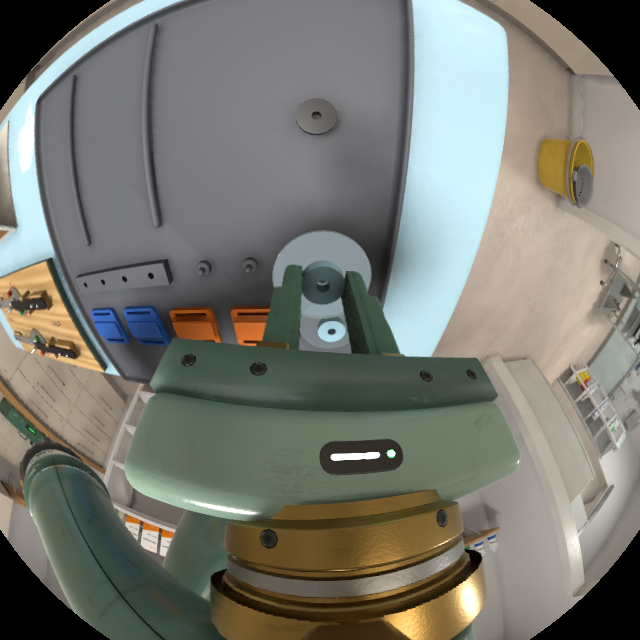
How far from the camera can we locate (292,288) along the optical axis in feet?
0.38

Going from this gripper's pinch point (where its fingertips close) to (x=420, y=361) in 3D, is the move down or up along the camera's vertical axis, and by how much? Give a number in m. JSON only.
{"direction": "down", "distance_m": 0.039}

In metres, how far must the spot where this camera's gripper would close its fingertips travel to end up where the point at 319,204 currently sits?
0.07

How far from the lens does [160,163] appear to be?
0.13 metres

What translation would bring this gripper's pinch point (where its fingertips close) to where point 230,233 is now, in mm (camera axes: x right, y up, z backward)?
(-77, 47, -25)

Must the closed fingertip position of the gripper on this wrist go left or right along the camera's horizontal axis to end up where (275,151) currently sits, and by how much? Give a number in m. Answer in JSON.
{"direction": "left", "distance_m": 0.034}

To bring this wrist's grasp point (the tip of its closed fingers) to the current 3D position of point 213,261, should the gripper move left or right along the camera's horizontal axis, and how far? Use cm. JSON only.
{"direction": "left", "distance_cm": 9.8}

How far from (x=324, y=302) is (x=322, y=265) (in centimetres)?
2.6

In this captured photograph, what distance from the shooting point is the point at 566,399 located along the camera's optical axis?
1.92 m

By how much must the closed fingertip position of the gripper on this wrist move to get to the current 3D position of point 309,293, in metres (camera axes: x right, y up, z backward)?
(-0.008, -0.009, 0.004)

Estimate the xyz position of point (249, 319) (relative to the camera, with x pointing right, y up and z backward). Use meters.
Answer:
(-0.071, 0.001, -0.224)

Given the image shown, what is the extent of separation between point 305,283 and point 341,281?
0.074 feet

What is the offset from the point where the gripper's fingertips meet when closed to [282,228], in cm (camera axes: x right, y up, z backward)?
(-3.2, 4.9, -2.6)

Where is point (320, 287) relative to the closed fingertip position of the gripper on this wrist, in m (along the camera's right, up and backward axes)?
(-0.001, -0.004, 0.000)

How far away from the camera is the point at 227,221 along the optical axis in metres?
0.17

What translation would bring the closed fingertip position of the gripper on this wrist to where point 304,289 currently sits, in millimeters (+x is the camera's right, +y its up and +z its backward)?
(-11, -6, 6)

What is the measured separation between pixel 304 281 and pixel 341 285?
0.02 metres

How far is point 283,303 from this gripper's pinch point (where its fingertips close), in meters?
0.05

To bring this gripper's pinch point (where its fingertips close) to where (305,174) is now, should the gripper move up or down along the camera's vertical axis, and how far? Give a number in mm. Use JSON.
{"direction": "up", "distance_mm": 84}

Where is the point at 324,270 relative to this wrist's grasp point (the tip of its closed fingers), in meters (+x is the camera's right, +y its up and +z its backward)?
(0.001, 0.004, 0.014)
